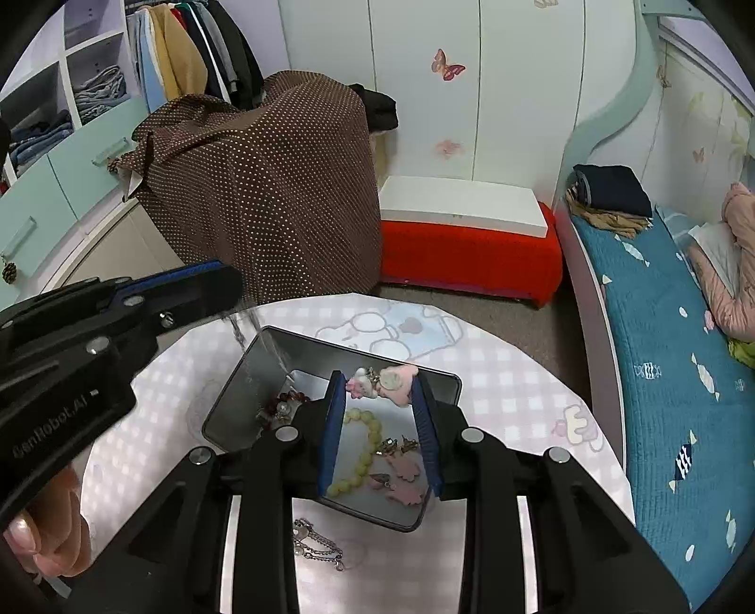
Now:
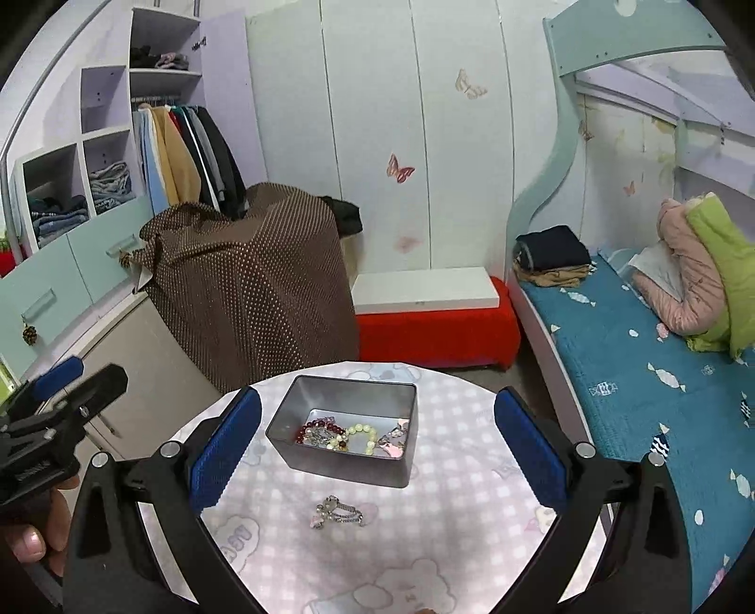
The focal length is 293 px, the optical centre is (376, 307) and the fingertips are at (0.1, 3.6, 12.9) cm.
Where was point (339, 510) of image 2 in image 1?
[310, 541]
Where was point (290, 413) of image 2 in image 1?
[258, 376]
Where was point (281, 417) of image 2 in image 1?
[240, 383]
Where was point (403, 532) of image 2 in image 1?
[396, 587]
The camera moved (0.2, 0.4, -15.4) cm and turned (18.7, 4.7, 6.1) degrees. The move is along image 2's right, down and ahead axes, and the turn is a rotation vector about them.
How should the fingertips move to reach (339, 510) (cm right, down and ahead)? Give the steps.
Same point in image 1: (310, 541)
Lens distortion: too large to triangulate
Estimated depth ≈ 24.3 cm
Right of the camera ≈ -3.9 cm
Down from the camera ≈ 20.6 cm
From the fingertips = (right, down, depth) - fingertips = (-3.9, 20.6, 24.3) - (0.1, 3.6, 12.9) = (-4.0, 17.0, 11.4) cm
Would closing now pinch that exact spot? no
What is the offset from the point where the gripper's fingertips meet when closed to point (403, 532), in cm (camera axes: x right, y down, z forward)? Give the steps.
Same point in image 1: (396, 587)
Lens distortion: too large to triangulate
Estimated depth ≈ 21.6 cm
Right of the camera ≈ 2.5 cm
Down from the camera ≈ 21.3 cm
From the fingertips = (right, down, depth) - fingertips = (2.5, 21.3, 21.6) - (0.1, 3.6, 12.9) = (2.4, 17.7, 8.7) cm
Would closing now pinch that exact spot? no
